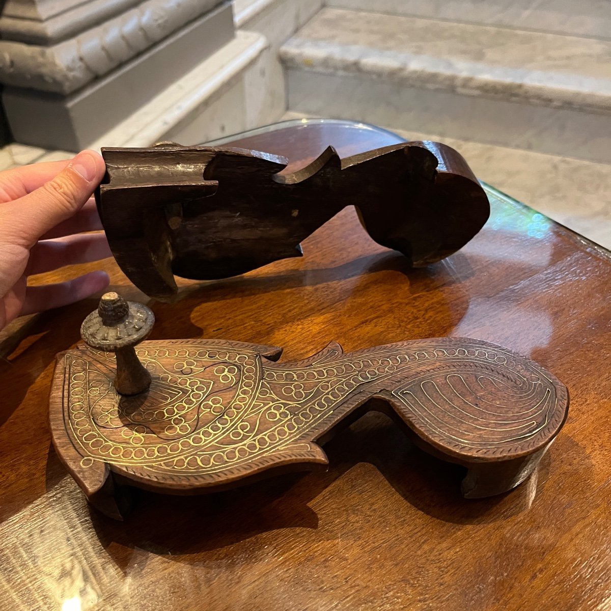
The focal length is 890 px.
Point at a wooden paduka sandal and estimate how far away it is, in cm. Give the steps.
Location: (284, 406)
Edge pixels: (50, 406), (567, 406)
Apparent span = 567 - 50 = 517 px
Physical span ≈ 24.5 cm
Distance = focal length · physical span / apparent span = 890 · 24.5 / 517 = 42.2 cm
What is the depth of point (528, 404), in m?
0.426
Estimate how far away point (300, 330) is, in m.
0.506
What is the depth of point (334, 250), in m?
0.560
